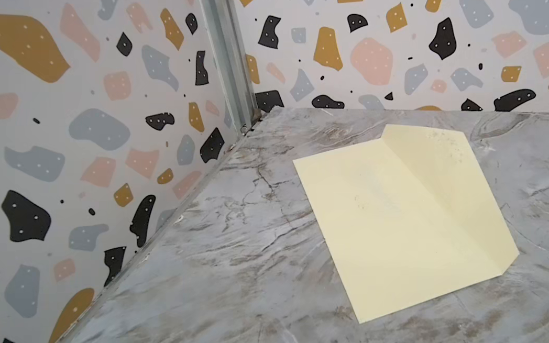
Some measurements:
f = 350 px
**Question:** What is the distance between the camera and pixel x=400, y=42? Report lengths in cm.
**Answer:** 45.1

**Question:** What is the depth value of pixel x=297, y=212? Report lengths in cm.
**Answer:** 33.4

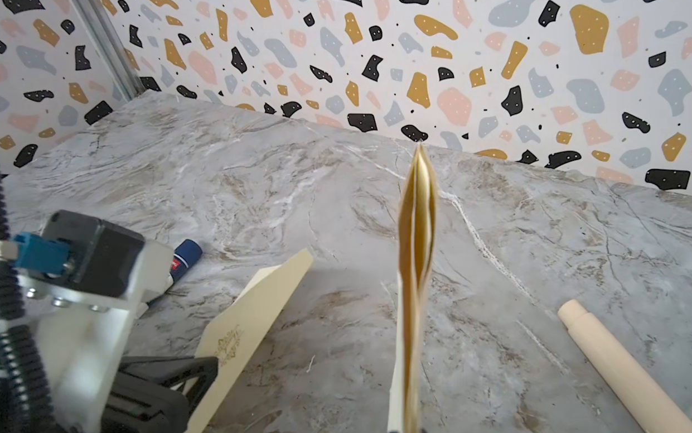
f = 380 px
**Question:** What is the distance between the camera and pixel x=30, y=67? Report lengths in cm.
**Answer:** 76.7

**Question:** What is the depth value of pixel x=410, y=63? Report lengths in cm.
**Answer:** 59.3

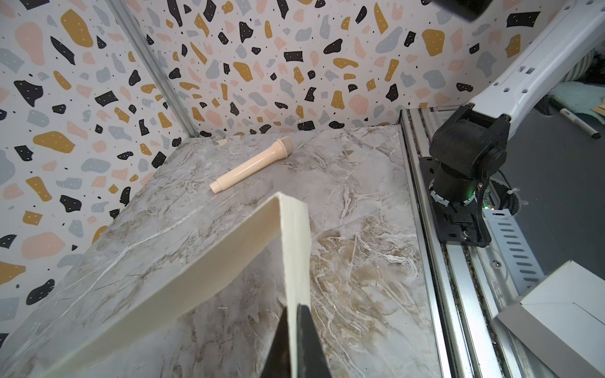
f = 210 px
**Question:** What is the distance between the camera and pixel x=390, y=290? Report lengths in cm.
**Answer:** 31.6

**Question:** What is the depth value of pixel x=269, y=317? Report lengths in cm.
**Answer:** 32.3

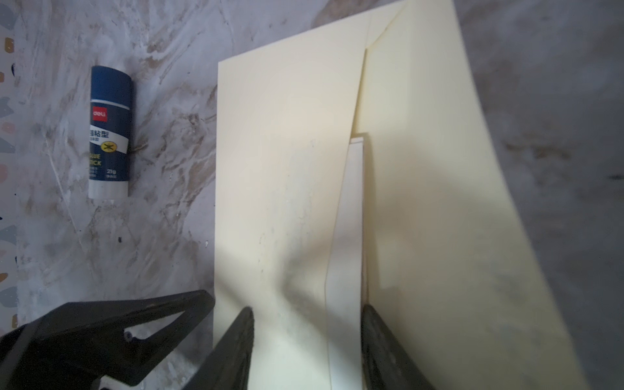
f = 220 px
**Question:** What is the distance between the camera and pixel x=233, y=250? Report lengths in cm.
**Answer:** 13.3

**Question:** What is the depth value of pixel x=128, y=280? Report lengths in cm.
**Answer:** 20.0

